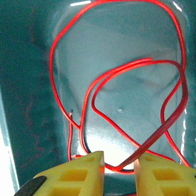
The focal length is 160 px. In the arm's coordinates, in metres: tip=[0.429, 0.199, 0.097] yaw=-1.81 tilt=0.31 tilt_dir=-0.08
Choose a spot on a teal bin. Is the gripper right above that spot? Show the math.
Teal bin: pixel (18, 101)
Going straight down, the gripper lands at: (122, 121)
Error right in the image ≈ -0.080 m
Error up in the image ≈ 0.029 m
Image right, in the arm's axes = (cos(yaw), sin(yaw)) = (cos(-1.81), sin(-1.81)) = (-0.237, -0.972)
Image up, in the arm's axes = (-sin(yaw), cos(yaw)) = (0.972, -0.237)
Move = error right × image right + error up × image up = -0.080 × (-0.237, -0.972) + 0.029 × (0.972, -0.237) = (0.047, 0.071) m
New position = tip + move = (0.429, 0.199) + (0.047, 0.071) = (0.476, 0.270) m
Distance to move = √(0.047² + 0.071²) = 0.085 m
Lined up (within 0.02 m)? 0.085 ≥ 0.02, so no
